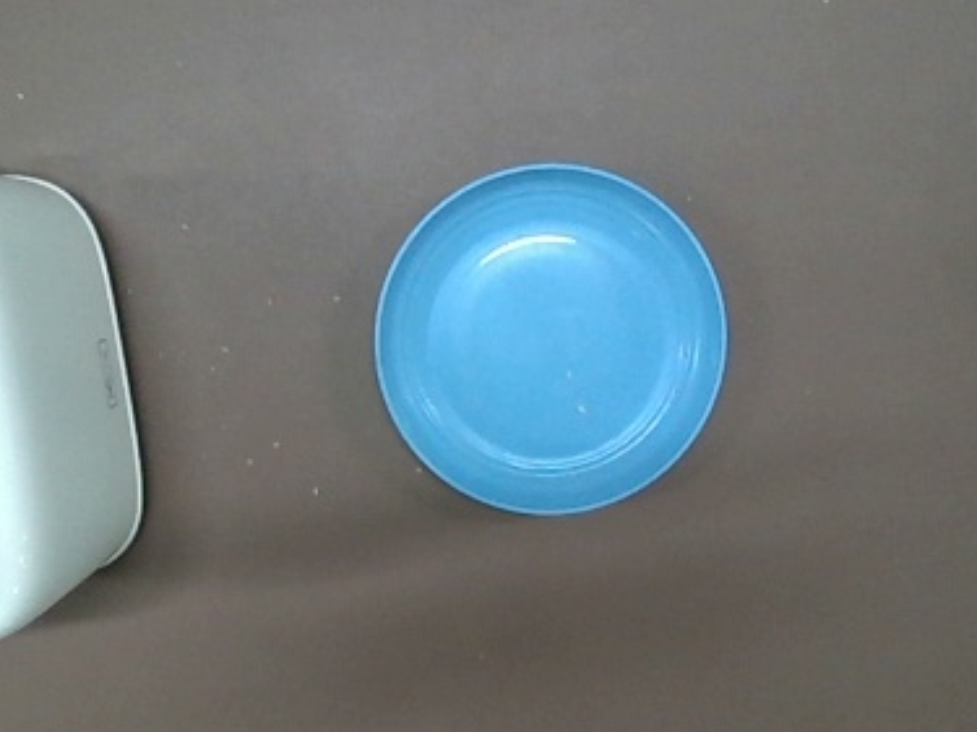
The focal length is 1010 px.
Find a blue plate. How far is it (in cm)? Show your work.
Pixel: (553, 334)
Opposite edges: (376, 339), (725, 339)
Apparent size = 725 - 376 = 349 px
Real size: about 19.8 cm
Distance = focal length * real size / apparent size = 1010 * 19.8 / 349 = 57.3 cm
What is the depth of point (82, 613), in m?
0.61
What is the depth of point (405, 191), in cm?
58.4
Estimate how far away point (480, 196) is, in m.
0.56
